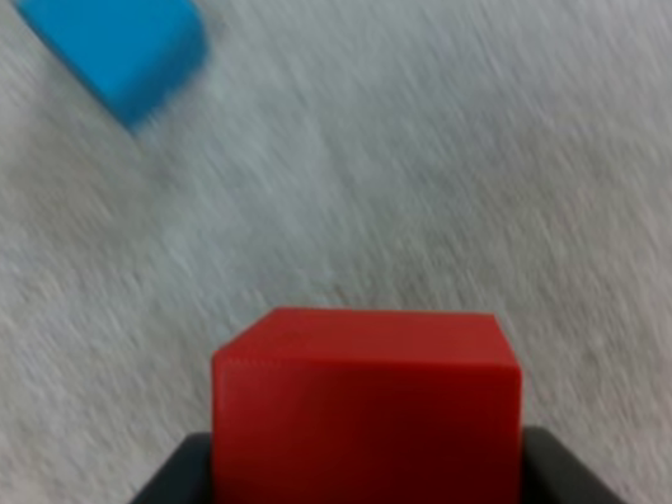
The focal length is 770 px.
Which one is closer up, the spot at (x=423, y=0) or the red cube at (x=367, y=427)? Reply in plain English.
The red cube at (x=367, y=427) sits closer.
Please compare the spot at (x=112, y=476) and the spot at (x=512, y=465) and say which is nearer to the camera. Reply in plain English.
It's the spot at (x=512, y=465).
At what distance from the camera does the spot at (x=470, y=128) appear? Reply in plain English.
It's 24.9cm away.
Need depth of the spot at (x=273, y=31) from the camera. Reply in plain English.
Maybe 24.5cm.
